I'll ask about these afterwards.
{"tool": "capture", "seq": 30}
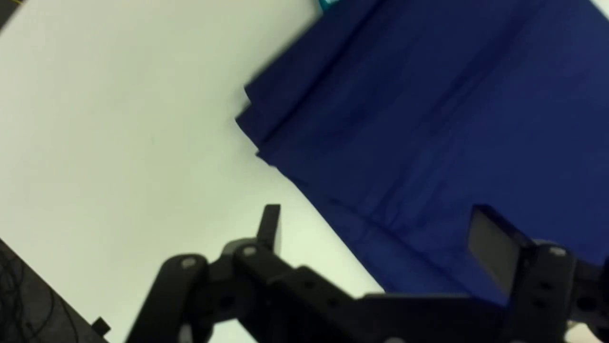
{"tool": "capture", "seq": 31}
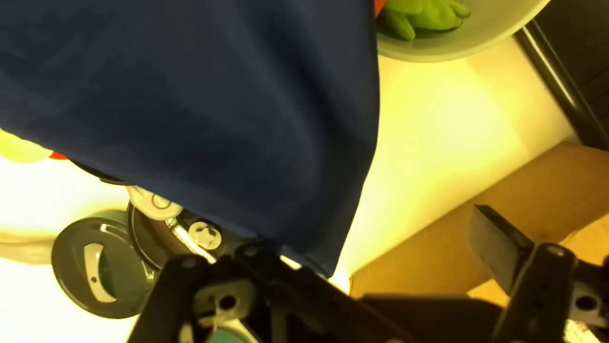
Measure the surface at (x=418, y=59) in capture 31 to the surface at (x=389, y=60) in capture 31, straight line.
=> approximately 0.080 metres
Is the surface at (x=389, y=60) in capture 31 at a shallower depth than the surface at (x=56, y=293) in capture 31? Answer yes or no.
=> yes
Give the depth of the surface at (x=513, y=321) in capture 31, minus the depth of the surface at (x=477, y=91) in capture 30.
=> -0.166 metres
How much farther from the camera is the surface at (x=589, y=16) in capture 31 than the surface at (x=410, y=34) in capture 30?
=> 0.042 metres
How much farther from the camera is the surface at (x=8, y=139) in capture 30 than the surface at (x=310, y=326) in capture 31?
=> 0.236 metres
